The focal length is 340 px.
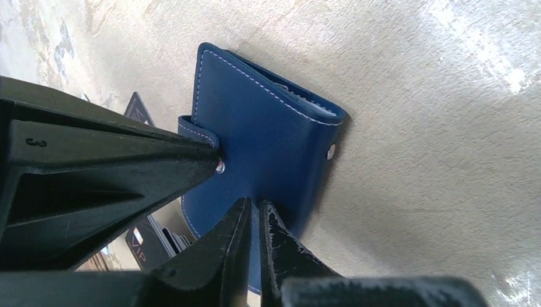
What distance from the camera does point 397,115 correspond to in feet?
0.37

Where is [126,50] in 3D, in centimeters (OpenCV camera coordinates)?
(-9.8, -7.0, 22.8)

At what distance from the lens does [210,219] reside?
18.3 cm

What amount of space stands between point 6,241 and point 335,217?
12.1 cm

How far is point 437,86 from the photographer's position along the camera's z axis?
0.10m

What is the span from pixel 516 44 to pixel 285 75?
80 millimetres

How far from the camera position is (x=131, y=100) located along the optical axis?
0.24 meters

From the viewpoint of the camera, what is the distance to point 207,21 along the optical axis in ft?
0.55

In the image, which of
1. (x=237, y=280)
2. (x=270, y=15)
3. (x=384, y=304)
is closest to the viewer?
(x=384, y=304)

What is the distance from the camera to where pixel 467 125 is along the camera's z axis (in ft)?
0.33

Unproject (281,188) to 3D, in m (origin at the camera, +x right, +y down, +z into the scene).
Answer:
(0.005, 0.015, 0.141)

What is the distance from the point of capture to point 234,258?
0.09m

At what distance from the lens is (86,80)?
287 millimetres

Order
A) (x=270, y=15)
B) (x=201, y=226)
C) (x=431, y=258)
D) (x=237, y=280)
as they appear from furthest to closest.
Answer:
(x=201, y=226)
(x=270, y=15)
(x=431, y=258)
(x=237, y=280)

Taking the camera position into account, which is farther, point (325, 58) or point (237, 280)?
point (325, 58)

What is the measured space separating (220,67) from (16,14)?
1.200 feet

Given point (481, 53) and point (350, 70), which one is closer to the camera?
point (481, 53)

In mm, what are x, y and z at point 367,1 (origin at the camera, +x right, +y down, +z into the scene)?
(33, -51, 111)

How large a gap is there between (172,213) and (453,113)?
7.61 inches

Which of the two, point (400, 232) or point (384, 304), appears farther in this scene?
point (400, 232)

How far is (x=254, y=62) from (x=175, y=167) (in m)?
0.06

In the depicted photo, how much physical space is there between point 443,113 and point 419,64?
0.02m

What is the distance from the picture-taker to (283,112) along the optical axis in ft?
0.42
